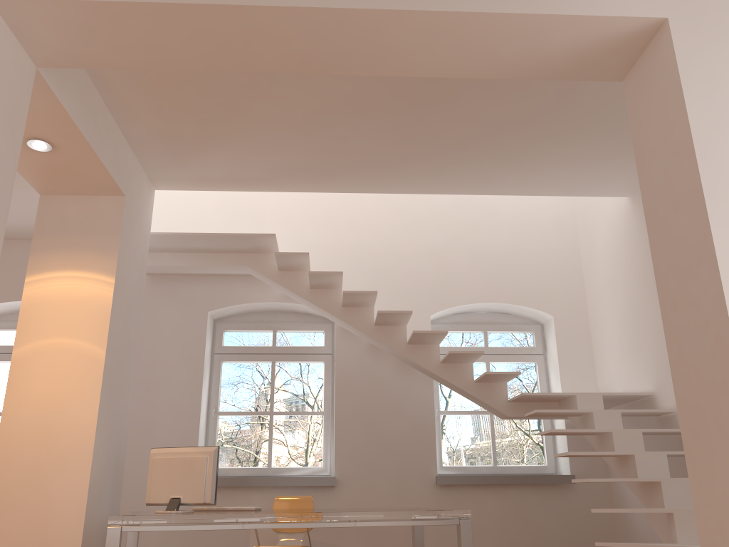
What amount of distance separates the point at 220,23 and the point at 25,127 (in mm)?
1649

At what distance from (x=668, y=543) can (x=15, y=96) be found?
425 cm

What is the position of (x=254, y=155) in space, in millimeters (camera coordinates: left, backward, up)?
(871, -5000, 933)

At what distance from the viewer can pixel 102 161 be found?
169 inches

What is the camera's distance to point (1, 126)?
2.97 metres

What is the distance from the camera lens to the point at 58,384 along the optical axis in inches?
169

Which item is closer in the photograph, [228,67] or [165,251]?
[228,67]

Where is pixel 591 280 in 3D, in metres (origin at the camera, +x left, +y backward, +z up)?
(-2.37, -6.59, -0.08)

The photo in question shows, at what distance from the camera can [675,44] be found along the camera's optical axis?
2.96 meters

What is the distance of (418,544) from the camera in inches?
196

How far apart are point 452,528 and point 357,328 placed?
2.08m

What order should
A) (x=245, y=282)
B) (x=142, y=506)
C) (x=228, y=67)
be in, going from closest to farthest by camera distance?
(x=228, y=67) < (x=142, y=506) < (x=245, y=282)

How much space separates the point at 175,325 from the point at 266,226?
141 cm

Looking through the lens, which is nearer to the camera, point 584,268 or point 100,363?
point 100,363

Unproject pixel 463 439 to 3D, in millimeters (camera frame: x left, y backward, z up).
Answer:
(-1296, -8238, -2169)

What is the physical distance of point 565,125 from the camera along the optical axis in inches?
182

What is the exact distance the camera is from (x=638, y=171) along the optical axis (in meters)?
3.28

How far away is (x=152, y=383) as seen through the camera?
6208 millimetres

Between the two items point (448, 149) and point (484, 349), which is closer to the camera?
point (448, 149)

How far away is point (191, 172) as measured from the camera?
17.2 ft

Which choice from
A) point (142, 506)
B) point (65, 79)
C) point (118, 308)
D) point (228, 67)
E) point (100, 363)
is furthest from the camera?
point (142, 506)

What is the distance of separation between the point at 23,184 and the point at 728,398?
5419 millimetres

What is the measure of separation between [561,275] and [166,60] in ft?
15.9
